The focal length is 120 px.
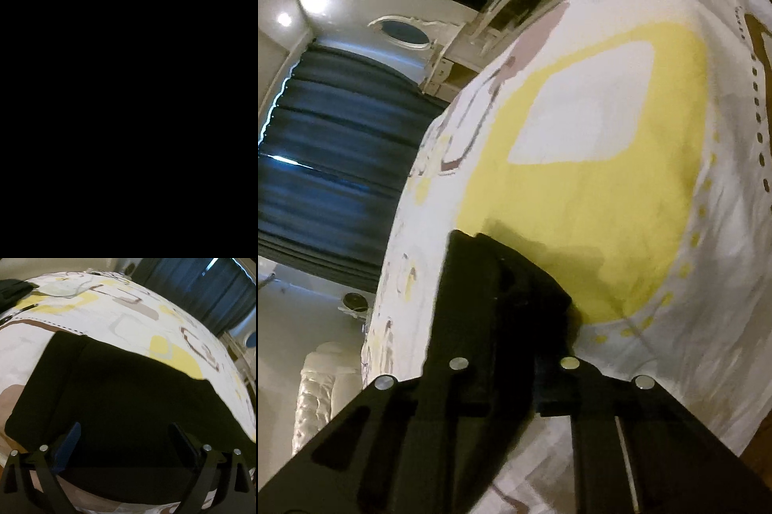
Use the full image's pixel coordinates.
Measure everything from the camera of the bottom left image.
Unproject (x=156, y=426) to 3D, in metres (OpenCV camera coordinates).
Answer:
(0.035, 0.049, 0.137)

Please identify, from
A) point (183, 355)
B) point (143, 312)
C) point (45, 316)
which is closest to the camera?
point (45, 316)

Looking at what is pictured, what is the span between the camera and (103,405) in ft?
0.41

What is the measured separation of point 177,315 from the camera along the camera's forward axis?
688 millimetres

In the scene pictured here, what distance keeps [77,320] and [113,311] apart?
0.437 feet

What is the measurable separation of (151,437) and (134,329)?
0.839ft

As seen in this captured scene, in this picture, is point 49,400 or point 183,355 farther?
point 183,355

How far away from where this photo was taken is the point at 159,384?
0.17 m

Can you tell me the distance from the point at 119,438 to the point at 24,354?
17.4cm

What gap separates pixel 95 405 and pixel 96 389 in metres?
0.02

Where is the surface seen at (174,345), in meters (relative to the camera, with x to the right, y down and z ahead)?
(0.137, -0.121, 0.328)

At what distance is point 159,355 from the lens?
260 mm

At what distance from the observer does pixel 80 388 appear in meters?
0.12

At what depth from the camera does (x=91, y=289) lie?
0.38 meters

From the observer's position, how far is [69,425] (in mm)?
102

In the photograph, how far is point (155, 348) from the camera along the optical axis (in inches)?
10.60

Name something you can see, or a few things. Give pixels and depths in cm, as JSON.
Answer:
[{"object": "bed", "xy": [105, 309], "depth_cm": 29.4}]

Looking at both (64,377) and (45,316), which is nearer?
(64,377)
